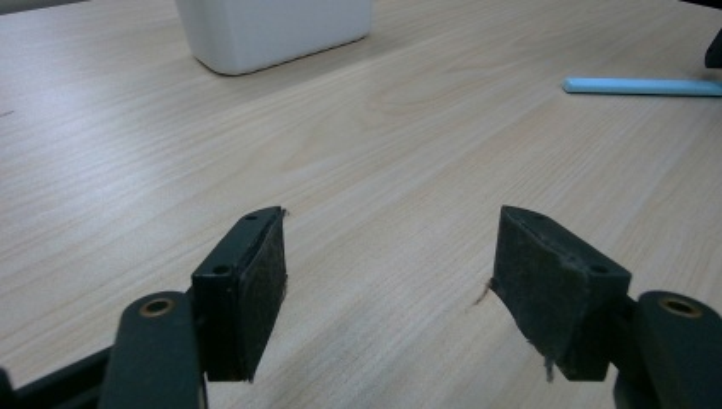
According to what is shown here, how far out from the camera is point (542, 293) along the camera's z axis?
79 millimetres

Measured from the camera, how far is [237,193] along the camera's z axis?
17.3cm

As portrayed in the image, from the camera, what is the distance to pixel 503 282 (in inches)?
3.78

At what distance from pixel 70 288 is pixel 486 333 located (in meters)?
0.15

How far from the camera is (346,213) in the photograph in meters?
0.17

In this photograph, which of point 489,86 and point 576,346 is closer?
point 576,346

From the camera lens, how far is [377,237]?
0.514ft

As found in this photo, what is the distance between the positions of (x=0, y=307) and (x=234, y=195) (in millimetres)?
89

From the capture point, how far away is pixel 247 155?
0.19 m

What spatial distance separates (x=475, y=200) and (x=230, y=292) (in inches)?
5.30

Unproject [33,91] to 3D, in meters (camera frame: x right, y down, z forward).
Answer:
(-0.208, -0.072, 0.232)

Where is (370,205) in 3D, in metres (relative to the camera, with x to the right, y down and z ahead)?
(0.004, 0.000, 0.170)

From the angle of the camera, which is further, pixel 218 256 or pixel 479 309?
pixel 479 309

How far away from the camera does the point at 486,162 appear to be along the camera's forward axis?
0.642 ft

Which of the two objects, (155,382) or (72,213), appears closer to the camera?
(155,382)

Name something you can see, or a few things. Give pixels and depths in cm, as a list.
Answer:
- white container [273,29]: 24.6 cm
- toothbrush [639,84]: 25.2 cm

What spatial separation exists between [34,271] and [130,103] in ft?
0.41

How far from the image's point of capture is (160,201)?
0.550ft
